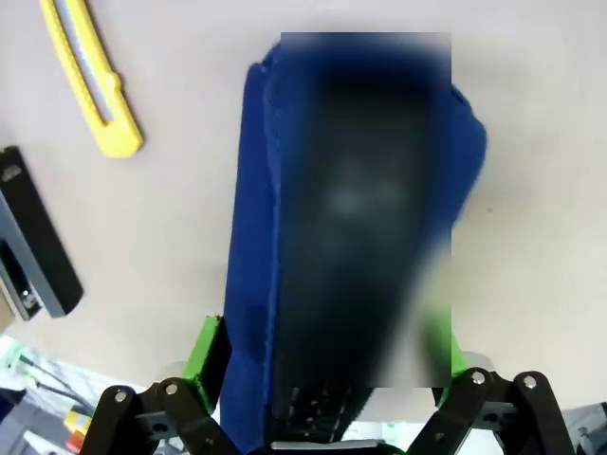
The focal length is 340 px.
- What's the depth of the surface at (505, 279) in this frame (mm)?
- 164 mm
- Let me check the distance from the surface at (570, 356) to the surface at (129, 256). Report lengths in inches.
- 12.0 in
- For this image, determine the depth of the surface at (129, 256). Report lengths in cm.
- 18.3 cm
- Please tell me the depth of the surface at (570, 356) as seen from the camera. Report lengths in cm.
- 18.9 cm
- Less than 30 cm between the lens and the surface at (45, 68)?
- yes
